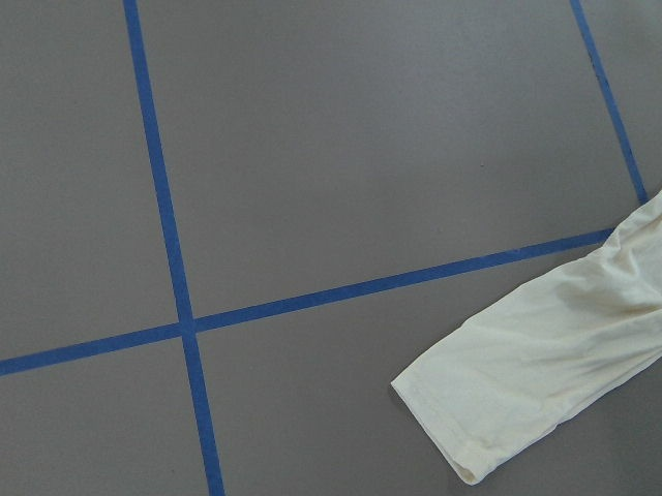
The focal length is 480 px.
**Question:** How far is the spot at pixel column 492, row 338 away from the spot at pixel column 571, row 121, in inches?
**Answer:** 8.3in

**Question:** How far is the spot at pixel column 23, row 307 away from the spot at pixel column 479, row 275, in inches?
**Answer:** 13.2in

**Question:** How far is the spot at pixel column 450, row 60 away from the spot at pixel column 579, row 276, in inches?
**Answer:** 8.4in

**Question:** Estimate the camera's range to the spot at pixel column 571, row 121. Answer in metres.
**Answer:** 0.428m

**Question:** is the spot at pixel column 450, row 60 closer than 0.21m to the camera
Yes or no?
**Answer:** no

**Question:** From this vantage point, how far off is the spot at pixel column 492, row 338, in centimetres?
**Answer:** 37.1cm

